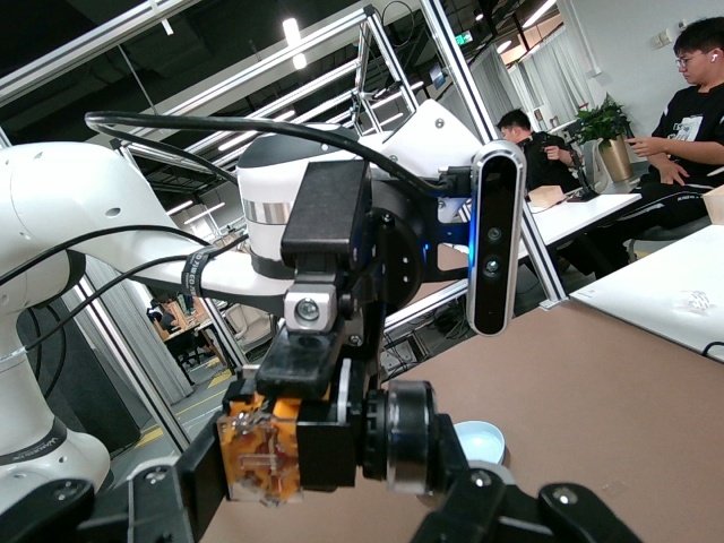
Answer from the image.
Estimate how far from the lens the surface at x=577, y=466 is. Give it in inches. 26.6 inches
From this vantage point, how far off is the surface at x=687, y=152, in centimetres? 220.3 centimetres
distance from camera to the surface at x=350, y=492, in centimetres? 87.8 centimetres
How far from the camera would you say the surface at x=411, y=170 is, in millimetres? 215 millimetres
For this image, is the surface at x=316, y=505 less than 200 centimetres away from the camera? Yes
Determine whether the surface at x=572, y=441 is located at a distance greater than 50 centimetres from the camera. Yes
